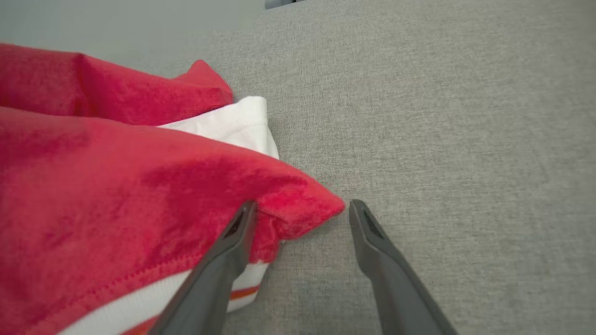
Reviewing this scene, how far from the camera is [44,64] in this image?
112 millimetres

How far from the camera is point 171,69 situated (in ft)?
0.720

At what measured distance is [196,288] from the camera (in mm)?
64

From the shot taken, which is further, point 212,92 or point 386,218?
point 212,92

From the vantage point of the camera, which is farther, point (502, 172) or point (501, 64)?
point (501, 64)

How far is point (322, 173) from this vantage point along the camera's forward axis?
0.421ft

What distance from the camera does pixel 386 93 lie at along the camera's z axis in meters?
0.143

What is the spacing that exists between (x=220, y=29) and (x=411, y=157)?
23.9 centimetres

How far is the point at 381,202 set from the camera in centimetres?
11.4

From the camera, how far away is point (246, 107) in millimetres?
132

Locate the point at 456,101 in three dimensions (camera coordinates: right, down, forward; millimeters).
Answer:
(91, -48, 129)

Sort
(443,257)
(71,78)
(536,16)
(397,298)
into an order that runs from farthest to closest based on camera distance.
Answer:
1. (536,16)
2. (71,78)
3. (443,257)
4. (397,298)

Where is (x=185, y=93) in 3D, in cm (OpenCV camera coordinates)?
(-7.0, -5.6, 14.1)

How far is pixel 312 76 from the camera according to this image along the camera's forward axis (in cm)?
16.4

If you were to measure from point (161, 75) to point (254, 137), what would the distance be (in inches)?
6.41

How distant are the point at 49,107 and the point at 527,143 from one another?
246 millimetres

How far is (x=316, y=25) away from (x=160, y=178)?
0.614 ft

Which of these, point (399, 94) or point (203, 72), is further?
point (203, 72)

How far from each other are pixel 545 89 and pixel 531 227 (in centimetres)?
8.4

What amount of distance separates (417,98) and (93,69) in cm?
19.0

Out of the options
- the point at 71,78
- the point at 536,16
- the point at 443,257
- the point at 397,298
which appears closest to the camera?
the point at 397,298

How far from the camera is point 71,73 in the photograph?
0.122 metres

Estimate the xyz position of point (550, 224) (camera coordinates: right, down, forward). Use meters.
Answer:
(0.109, 0.017, 0.094)
